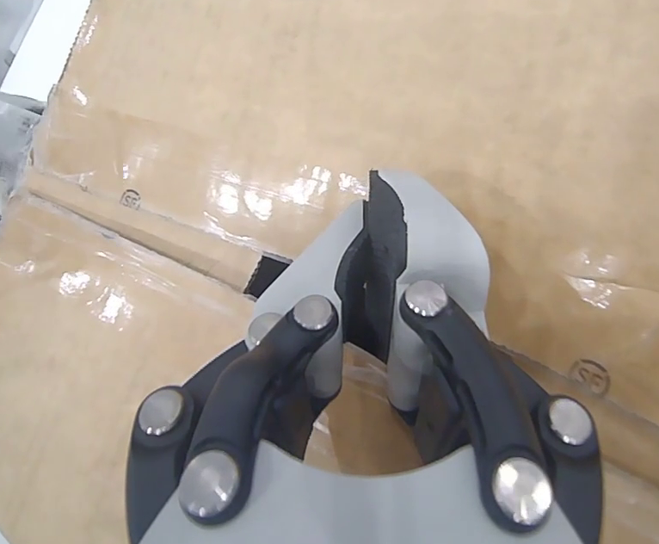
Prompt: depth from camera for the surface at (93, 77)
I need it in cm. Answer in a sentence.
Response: Relative to the camera, the surface at (93, 77) sits at a depth of 16.4 centimetres.

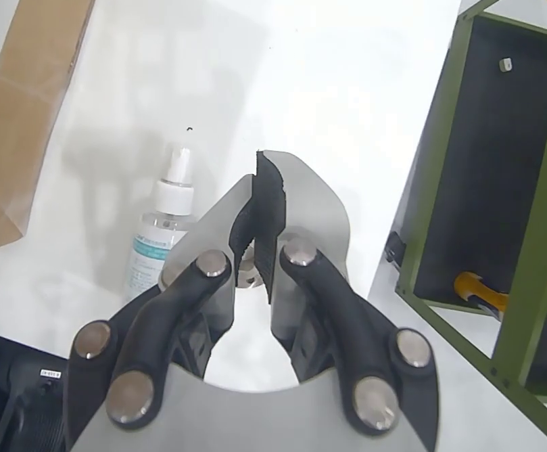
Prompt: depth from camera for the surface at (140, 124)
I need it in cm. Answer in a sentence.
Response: Relative to the camera, the surface at (140, 124) sits at a depth of 22.4 centimetres.

